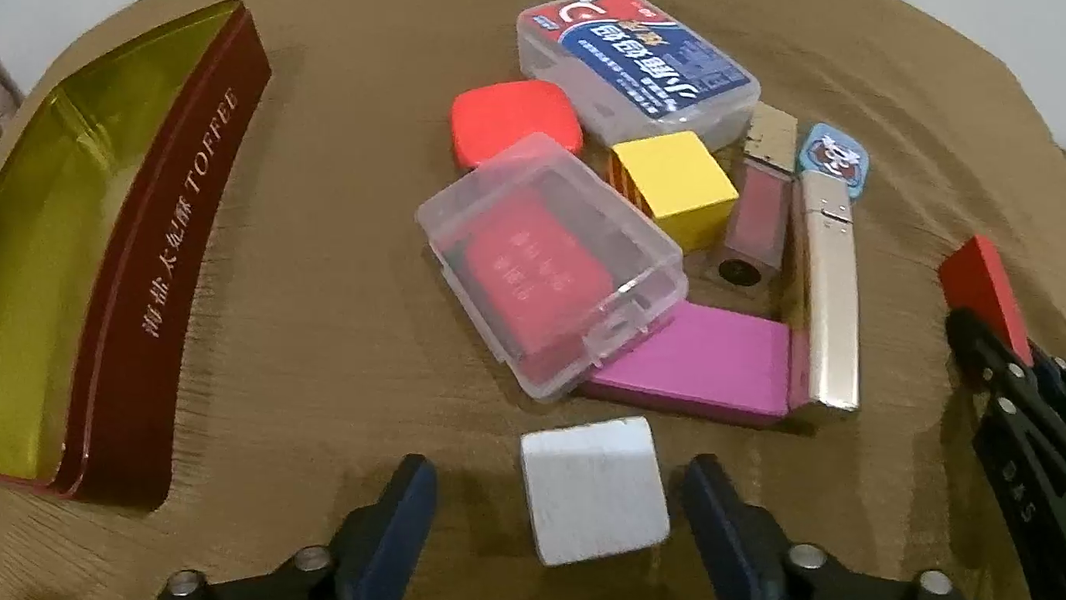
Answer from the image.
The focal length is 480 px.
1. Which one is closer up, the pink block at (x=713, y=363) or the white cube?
The white cube.
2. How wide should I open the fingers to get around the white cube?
2.8 centimeters.
